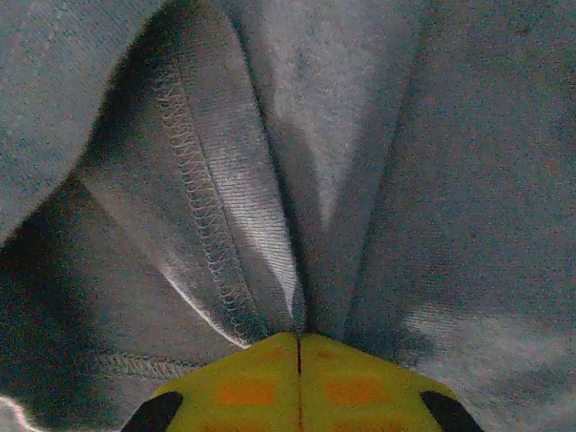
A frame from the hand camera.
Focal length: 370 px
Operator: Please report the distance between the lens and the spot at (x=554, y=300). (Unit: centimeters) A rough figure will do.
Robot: 9 cm
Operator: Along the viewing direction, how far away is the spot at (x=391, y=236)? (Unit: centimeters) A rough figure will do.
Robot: 9 cm
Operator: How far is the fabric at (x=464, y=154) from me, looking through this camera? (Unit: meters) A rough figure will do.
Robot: 0.08 m
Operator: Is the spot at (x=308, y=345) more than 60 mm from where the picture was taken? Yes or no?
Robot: yes
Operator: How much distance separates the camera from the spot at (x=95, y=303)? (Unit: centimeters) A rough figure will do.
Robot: 10 cm
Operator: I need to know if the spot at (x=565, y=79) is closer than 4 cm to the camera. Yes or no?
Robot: no
